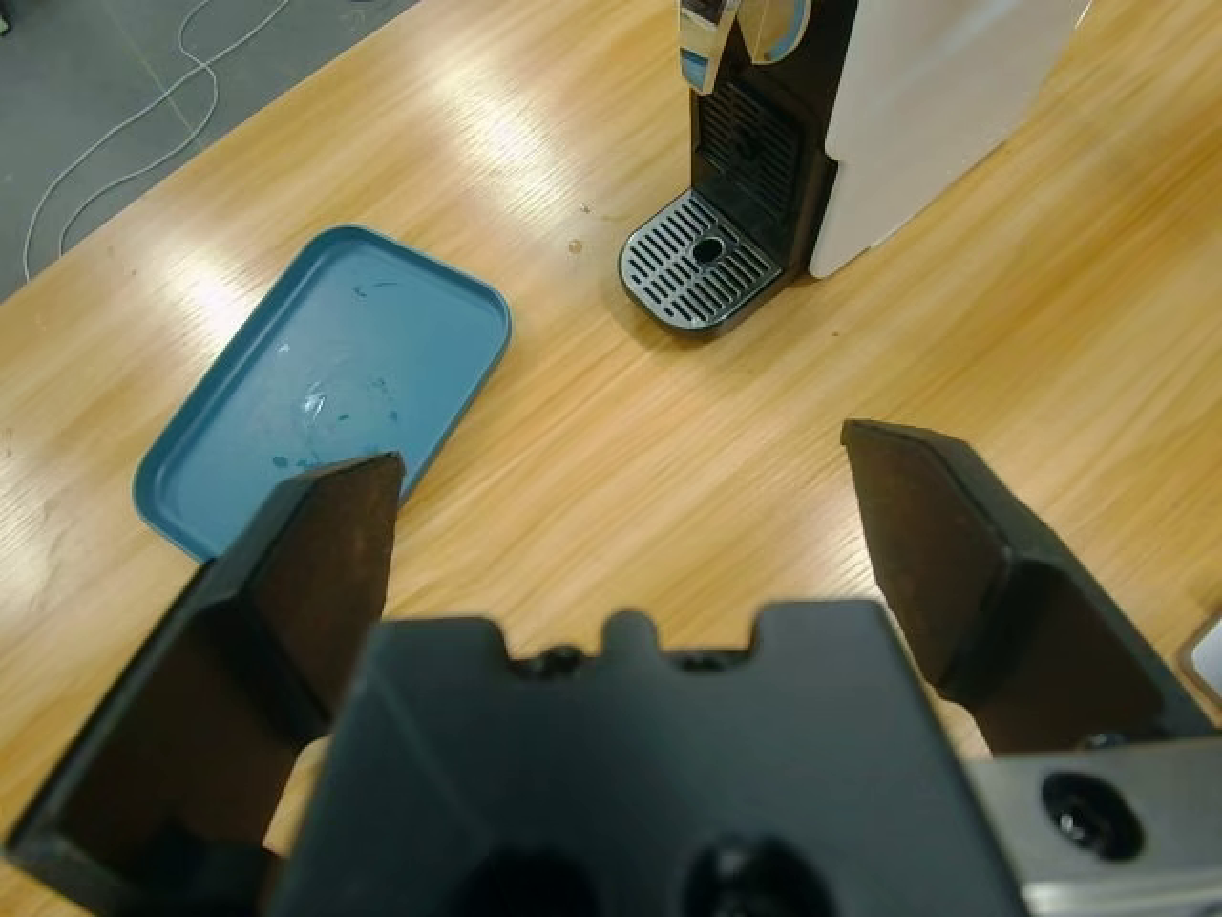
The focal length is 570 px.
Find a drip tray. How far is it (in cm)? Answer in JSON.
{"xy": [690, 266], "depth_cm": 34.2}
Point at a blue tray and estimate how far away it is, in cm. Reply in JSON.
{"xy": [371, 344], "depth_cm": 38.0}
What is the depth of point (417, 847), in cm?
4.1
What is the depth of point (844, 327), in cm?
34.7
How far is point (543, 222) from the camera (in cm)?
39.2
